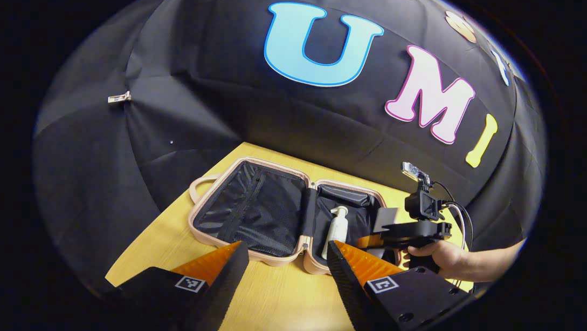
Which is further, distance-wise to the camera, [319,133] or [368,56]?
[319,133]

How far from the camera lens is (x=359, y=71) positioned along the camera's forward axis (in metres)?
0.398

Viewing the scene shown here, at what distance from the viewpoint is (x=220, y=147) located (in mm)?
682

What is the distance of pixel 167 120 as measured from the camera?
0.499 metres

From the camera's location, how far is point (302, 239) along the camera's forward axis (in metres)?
0.331

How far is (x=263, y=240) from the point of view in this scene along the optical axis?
324 millimetres

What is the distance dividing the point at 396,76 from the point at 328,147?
36.6 centimetres

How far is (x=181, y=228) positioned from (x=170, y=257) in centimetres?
9.0

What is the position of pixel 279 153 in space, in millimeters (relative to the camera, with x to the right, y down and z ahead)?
(-58, -58, 709)

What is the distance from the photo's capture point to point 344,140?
0.564 meters

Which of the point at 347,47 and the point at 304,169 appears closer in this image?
the point at 347,47

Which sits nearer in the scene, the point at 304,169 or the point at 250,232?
the point at 250,232

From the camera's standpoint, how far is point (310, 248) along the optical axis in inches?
12.20

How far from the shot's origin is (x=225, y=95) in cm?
51.4

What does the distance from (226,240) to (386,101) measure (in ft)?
1.934

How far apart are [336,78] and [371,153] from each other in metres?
0.316

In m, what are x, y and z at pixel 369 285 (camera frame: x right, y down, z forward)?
(0.042, 0.073, 0.064)
